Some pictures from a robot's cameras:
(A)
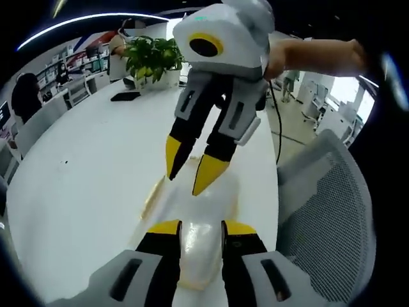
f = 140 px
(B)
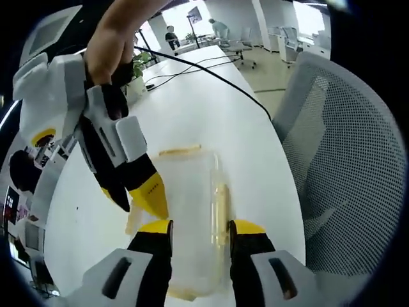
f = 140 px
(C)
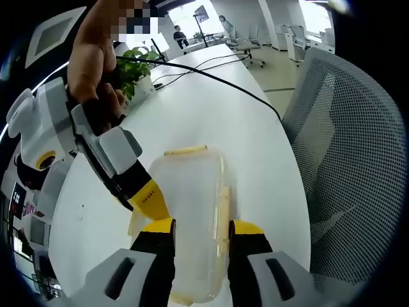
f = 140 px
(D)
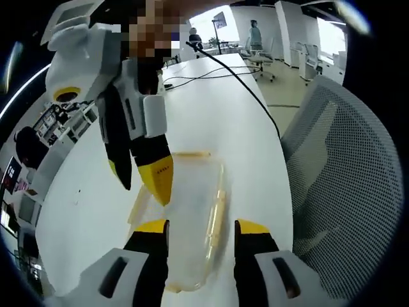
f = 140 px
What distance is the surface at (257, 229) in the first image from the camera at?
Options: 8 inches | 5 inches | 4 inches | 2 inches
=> 8 inches
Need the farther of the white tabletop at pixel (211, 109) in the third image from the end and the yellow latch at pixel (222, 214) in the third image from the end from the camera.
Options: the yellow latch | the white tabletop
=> the white tabletop
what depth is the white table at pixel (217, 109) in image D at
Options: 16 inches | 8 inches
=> 16 inches
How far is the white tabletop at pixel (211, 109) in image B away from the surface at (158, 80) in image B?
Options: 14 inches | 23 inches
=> 23 inches
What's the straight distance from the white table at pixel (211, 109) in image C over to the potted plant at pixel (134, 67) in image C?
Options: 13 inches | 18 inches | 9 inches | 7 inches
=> 18 inches
